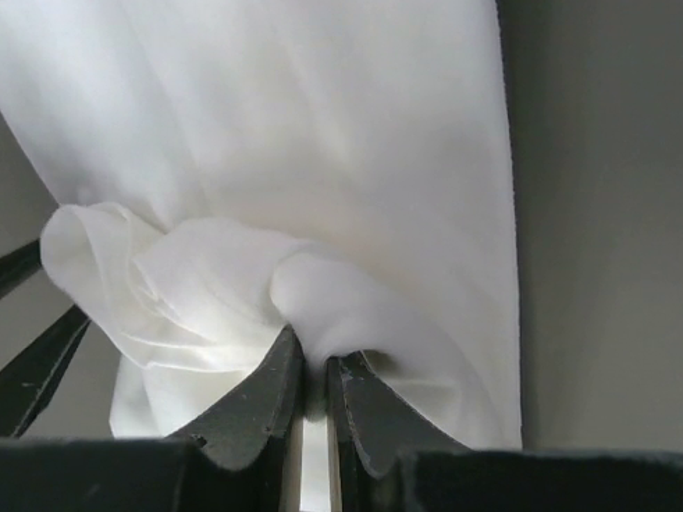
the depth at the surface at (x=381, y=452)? Around 6.9 cm
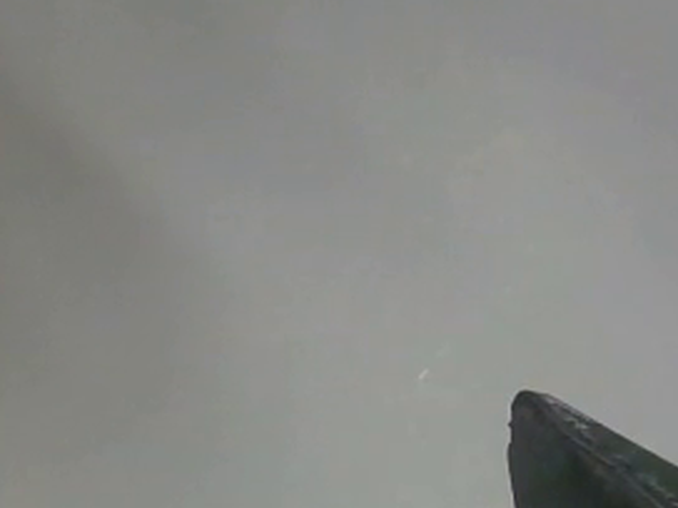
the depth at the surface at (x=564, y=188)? Around 26.5 cm
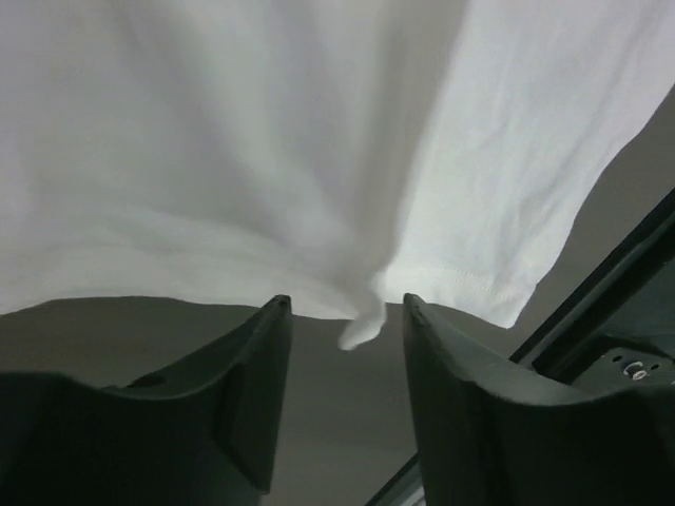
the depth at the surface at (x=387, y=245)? Around 18.7 cm
